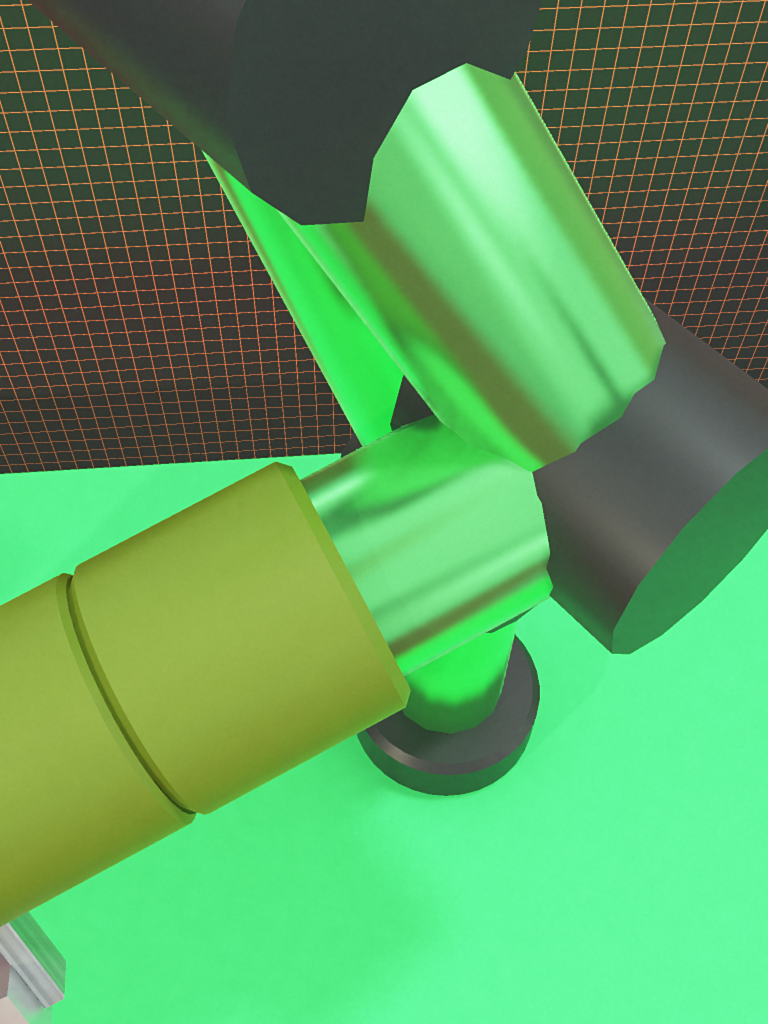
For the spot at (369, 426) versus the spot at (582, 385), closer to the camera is the spot at (582, 385).
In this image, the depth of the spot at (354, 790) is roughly 0.571 meters.
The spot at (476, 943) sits 0.531 meters from the camera.
